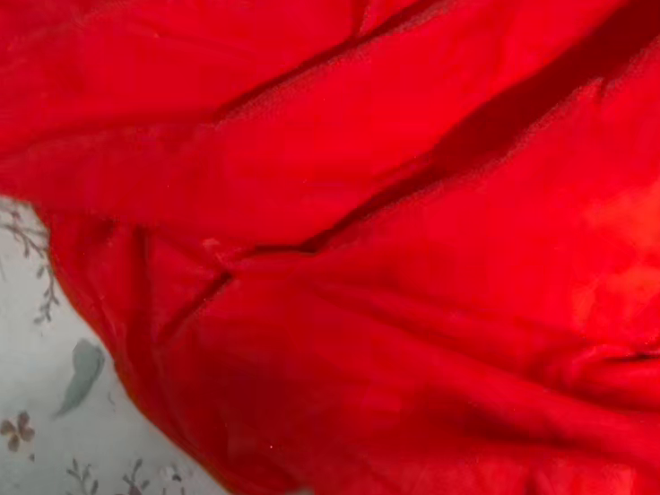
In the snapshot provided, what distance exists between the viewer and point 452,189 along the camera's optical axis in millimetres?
195

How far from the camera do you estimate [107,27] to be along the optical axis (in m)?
0.225

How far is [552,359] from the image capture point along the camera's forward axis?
21.7cm

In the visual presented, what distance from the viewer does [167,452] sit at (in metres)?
0.219

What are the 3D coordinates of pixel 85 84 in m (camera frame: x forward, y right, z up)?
(0.223, -0.092, 0.057)

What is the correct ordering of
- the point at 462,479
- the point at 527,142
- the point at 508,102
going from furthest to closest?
the point at 508,102
the point at 527,142
the point at 462,479

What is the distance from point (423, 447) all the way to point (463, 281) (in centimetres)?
5.3

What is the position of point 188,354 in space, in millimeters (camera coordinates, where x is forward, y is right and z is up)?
(197, -46, -33)

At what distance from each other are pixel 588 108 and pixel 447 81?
53 mm

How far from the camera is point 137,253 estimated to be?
21.9 cm

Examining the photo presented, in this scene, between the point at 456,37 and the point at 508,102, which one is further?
the point at 508,102

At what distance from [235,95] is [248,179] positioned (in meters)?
0.044

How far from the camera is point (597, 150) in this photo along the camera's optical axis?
20.2 cm

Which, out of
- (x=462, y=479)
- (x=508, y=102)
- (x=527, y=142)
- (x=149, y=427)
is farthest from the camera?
(x=508, y=102)

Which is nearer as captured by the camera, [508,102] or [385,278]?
[385,278]

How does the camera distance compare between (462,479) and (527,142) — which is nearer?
(462,479)

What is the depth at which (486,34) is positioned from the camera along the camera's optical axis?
23.8 cm

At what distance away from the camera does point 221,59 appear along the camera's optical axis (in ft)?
0.757

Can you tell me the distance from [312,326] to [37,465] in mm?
113

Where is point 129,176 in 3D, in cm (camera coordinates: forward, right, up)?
(20.6, -6.9, 2.3)

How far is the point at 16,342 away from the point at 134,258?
5.7 cm

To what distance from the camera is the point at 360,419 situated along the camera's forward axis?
0.624 ft

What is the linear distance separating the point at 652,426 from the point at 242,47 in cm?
18.9
